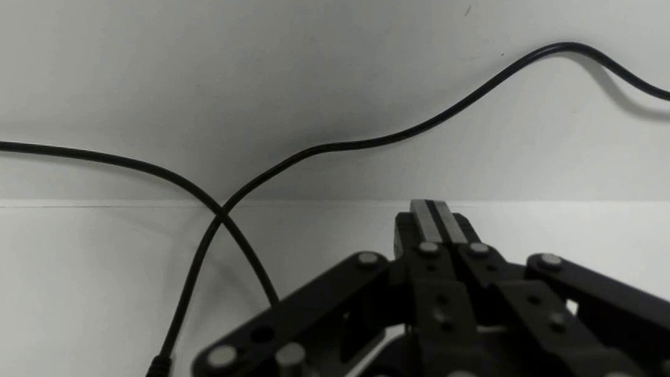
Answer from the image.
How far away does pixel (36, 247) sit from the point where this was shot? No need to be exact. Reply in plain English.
The range from the camera to pixel (36, 247) is 34 centimeters.
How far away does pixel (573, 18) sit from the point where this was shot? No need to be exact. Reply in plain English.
The range from the camera to pixel (573, 18) is 28 centimeters.
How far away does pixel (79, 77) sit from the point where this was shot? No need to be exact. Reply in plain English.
The range from the camera to pixel (79, 77) is 29 centimeters.
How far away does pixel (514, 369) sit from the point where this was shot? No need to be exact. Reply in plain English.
The range from the camera to pixel (514, 369) is 9 centimeters.
